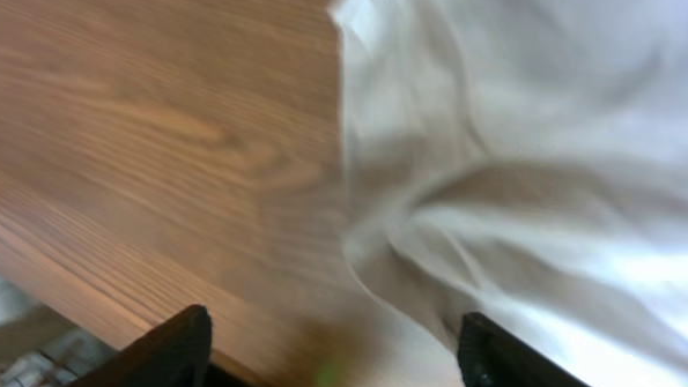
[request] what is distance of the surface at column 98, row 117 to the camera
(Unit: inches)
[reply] 10.4 in
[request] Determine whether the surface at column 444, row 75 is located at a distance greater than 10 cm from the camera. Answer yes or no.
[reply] yes
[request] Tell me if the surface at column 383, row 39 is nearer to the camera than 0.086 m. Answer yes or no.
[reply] no
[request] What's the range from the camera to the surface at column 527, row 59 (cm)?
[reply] 15.6 cm
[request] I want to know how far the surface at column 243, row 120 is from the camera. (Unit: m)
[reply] 0.219 m
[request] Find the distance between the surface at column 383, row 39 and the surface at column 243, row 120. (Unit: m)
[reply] 0.093 m
